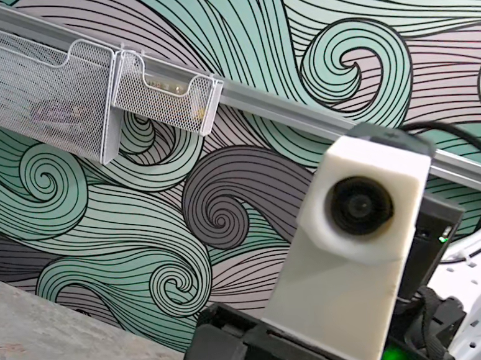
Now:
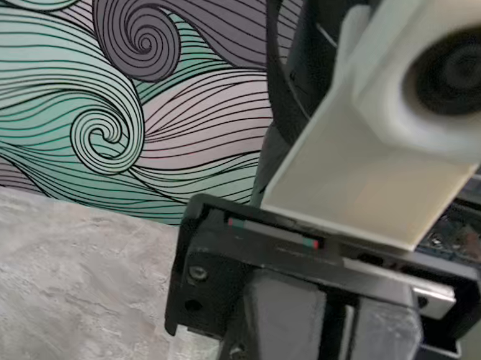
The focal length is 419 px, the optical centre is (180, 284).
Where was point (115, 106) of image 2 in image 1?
[189, 263]
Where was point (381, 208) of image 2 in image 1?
moved
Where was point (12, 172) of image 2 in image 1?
[97, 304]
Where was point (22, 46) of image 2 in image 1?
[124, 213]
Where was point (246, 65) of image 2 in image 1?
hidden
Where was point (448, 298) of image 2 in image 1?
moved
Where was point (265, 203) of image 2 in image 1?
moved
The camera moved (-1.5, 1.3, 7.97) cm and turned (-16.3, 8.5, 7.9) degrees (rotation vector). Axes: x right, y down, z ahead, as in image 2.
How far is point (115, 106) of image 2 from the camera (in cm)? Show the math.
Same point in image 1: (189, 263)
Lens distortion: small, but non-square pixels can throw off triangulation
Depth ≈ 63.3 cm
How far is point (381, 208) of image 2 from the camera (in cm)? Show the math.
Same point in image 1: it moved, so can't triangulate
Depth ≈ 12.6 cm
